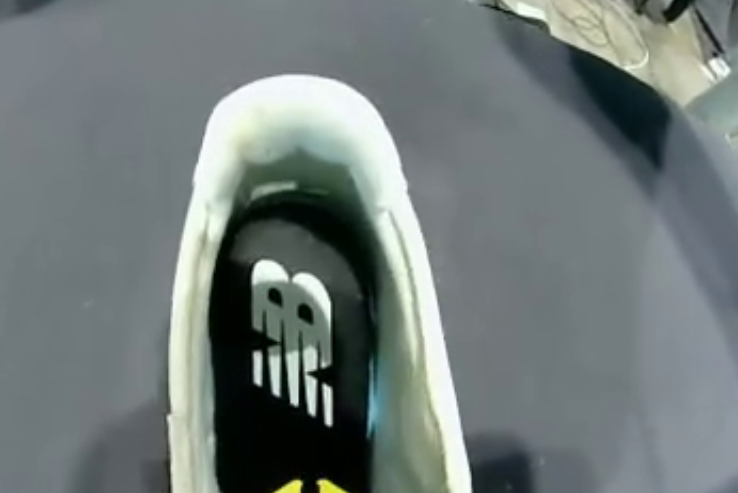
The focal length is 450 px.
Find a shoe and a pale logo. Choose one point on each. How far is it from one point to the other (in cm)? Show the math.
Shoe: pixel (308, 355), depth ≈ 16.2 cm
Pale logo: pixel (289, 306), depth ≈ 16.2 cm
Gap in the image plane ≈ 1.9 cm
Depth gap = 16.2 - 16.2 = 0.0 cm
Total distance = √(gap in the image plane² + depth gap²) = √(1.9² + 0.0²) = 1.9 cm
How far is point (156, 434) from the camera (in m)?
0.19
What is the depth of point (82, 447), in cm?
18.8
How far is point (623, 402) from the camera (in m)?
0.20
